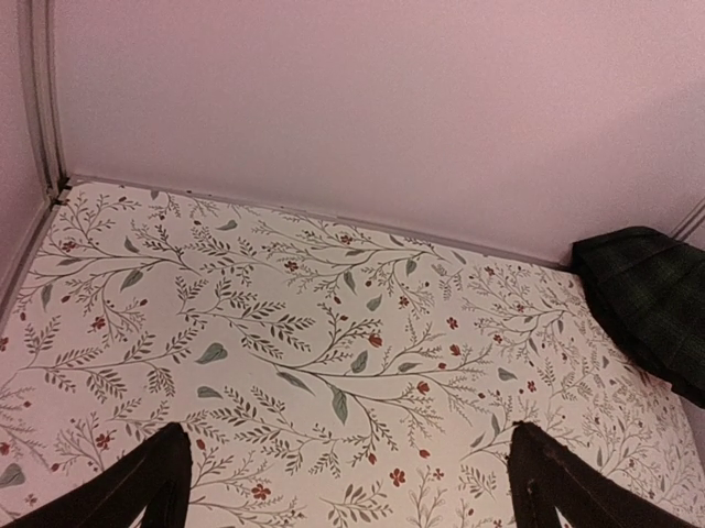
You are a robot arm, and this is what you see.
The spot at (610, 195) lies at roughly 54.3cm from the camera.
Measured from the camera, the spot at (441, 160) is 46.9cm away.
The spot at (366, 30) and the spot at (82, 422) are 45.0cm apart.
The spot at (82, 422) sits 23.9cm from the camera.
